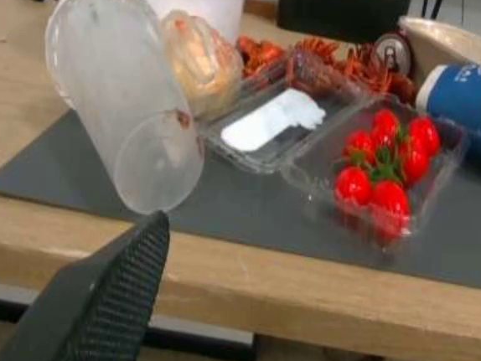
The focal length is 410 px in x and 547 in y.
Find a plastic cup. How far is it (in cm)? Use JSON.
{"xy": [106, 62], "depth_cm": 25.5}
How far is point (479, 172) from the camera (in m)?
0.387
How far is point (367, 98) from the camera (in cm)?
39.7
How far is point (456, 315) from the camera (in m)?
0.236
